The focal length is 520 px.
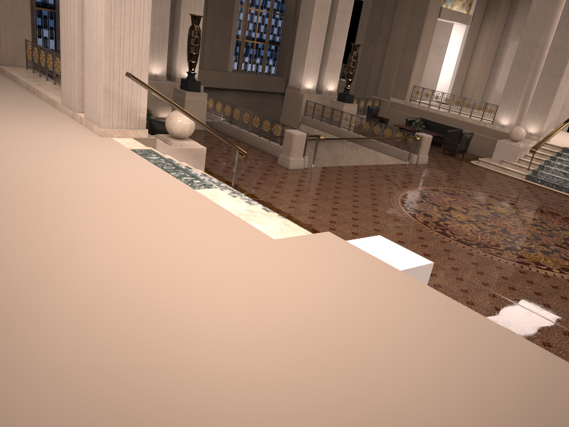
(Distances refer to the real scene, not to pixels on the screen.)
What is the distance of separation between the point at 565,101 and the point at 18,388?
23.7 metres

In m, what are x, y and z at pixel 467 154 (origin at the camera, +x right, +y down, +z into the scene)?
(6.38, -2.04, 18.49)

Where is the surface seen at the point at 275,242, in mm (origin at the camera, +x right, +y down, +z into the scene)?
(-88, 283, 5171)

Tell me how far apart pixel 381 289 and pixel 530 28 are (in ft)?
51.6

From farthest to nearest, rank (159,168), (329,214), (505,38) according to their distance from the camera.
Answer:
(505,38) > (329,214) > (159,168)

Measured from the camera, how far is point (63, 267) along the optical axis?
13.0 feet

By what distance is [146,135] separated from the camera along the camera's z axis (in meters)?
8.42

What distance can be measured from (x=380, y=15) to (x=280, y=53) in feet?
19.9

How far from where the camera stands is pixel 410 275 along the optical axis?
18.3ft

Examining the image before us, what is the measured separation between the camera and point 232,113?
1460 centimetres

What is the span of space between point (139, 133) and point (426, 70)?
21.5 meters

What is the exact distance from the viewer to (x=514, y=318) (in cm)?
663

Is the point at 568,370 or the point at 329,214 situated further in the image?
the point at 329,214

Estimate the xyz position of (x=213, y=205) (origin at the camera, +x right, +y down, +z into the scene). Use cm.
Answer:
(-79, -8, 590)

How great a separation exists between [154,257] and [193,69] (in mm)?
10774

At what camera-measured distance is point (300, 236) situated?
5422 mm

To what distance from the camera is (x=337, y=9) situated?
18403 millimetres

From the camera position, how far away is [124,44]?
25.6 ft

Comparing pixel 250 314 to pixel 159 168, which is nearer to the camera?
pixel 250 314

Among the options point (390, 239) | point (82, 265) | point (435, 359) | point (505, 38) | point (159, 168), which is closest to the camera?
point (435, 359)

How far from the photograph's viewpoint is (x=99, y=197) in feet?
18.2

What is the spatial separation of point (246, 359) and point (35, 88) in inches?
347

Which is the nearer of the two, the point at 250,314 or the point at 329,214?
the point at 250,314
